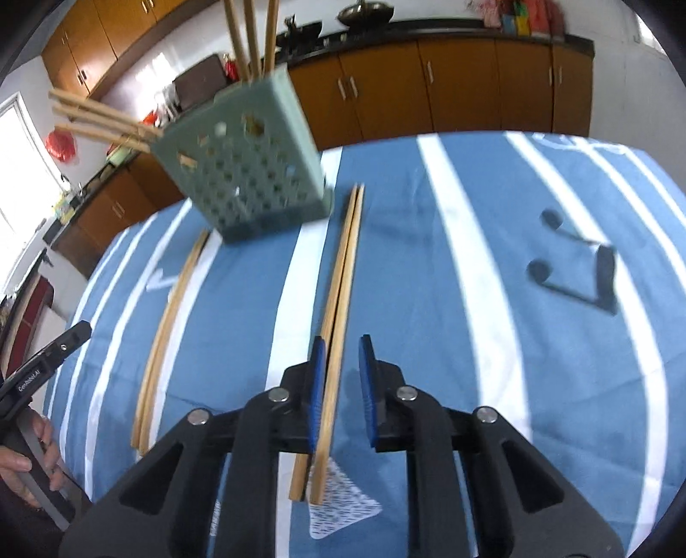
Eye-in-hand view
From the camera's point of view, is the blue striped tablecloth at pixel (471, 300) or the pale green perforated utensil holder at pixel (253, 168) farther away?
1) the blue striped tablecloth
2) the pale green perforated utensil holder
2

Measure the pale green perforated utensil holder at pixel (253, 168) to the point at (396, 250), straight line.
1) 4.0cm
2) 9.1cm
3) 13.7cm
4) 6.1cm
3

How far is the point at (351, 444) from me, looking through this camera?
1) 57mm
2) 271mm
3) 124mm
3

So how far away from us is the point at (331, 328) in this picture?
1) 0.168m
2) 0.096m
1

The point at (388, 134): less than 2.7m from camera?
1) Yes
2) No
1

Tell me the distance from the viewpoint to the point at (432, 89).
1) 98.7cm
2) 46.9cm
1

